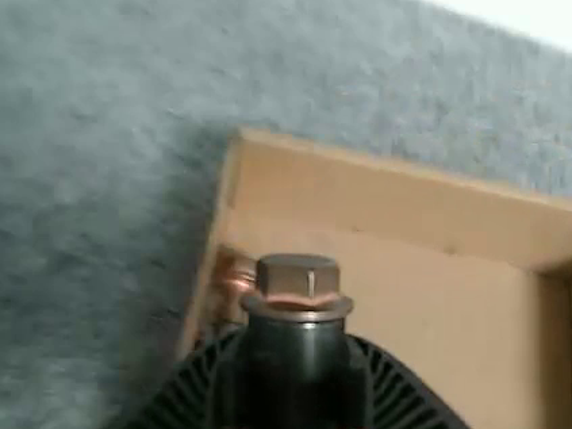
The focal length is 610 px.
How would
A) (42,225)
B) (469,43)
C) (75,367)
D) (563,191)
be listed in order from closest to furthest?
(75,367) < (42,225) < (563,191) < (469,43)

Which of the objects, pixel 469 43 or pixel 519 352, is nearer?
pixel 519 352

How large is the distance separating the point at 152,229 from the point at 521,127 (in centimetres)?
20.2

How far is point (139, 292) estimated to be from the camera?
0.810ft

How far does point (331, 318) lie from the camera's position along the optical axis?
0.373 ft

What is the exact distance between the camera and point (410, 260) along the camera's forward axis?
0.27 metres

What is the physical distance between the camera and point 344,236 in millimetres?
272

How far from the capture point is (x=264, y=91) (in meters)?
0.31

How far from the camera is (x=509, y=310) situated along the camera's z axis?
26.7cm

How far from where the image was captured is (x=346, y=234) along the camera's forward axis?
0.894ft

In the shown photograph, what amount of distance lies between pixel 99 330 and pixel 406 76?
0.20 meters

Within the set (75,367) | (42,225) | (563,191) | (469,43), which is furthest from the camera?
(469,43)

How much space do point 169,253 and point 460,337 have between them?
0.13 metres

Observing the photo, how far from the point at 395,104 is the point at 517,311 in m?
0.12

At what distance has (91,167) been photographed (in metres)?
0.27

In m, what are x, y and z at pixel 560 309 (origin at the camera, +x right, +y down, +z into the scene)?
(0.125, 0.043, 0.270)

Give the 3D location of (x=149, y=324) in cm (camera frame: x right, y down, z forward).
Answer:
(-5.3, 4.3, 24.1)

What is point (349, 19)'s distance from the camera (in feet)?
1.10

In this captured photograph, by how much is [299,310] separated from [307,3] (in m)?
0.27

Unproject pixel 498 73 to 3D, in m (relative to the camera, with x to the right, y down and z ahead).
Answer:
(0.120, -0.080, 0.342)

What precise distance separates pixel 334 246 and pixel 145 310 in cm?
8.4

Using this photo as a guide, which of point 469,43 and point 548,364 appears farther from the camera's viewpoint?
point 469,43
